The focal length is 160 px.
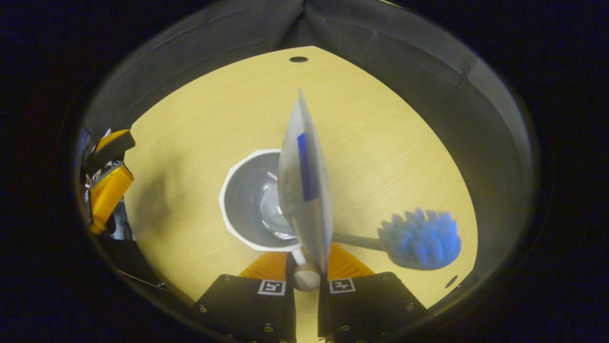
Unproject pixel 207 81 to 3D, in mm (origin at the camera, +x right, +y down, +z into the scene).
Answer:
(-280, -306, 282)

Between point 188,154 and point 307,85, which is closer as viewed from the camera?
point 188,154

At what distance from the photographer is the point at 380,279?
60 millimetres

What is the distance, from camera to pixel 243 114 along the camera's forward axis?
23.8 centimetres

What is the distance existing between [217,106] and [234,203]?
10.23 inches

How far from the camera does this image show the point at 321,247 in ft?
0.318

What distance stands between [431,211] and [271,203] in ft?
0.865

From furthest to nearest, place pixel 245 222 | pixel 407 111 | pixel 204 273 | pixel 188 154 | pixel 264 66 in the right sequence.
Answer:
pixel 264 66
pixel 407 111
pixel 188 154
pixel 204 273
pixel 245 222

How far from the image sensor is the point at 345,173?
8.53 inches

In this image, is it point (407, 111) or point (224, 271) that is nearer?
point (224, 271)

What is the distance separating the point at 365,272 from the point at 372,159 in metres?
0.191

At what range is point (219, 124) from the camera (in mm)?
231

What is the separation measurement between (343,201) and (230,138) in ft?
0.684

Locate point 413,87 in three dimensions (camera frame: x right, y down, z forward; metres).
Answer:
(0.277, -0.255, 0.247)

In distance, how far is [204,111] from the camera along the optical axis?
241 mm

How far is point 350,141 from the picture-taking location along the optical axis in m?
0.234

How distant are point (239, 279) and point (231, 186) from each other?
0.078 meters

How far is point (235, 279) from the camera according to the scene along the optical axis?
6.3cm

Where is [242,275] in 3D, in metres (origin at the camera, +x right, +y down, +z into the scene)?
(-0.043, 0.076, 0.074)

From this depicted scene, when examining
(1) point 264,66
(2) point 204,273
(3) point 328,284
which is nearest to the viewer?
(3) point 328,284

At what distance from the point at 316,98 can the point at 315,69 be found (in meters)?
0.143

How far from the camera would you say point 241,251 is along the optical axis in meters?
0.171

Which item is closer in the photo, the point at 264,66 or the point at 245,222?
the point at 245,222
